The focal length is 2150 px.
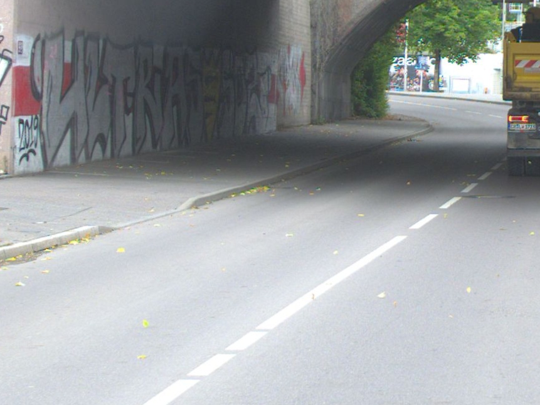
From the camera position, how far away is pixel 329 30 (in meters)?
69.4

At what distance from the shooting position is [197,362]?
1301cm

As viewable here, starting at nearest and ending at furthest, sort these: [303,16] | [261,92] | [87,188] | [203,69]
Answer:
1. [87,188]
2. [203,69]
3. [261,92]
4. [303,16]

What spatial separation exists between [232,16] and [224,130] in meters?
2.77

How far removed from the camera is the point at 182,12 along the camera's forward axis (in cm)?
4530

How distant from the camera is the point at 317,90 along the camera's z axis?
66318 millimetres

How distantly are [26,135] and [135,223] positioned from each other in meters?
8.12

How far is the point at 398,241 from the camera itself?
23.7 m

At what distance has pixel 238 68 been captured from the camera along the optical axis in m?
51.8

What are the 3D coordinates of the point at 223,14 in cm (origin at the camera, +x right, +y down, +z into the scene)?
(-107, -435, 4989)

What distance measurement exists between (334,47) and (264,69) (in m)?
14.4

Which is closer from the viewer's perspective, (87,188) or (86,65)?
(87,188)

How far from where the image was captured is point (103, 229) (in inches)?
960

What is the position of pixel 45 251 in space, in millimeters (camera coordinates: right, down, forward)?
(-2261, 484, 21854)

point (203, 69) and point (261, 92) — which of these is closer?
point (203, 69)

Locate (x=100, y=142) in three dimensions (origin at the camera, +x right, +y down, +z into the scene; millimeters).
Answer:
(-3018, -1069, 38629)

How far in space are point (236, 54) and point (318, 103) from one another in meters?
15.2

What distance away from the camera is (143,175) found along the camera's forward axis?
35300mm

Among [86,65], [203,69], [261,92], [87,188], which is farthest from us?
[261,92]

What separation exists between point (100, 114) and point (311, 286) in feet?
68.1

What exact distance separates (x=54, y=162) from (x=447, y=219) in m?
9.64

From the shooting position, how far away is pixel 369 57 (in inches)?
2980
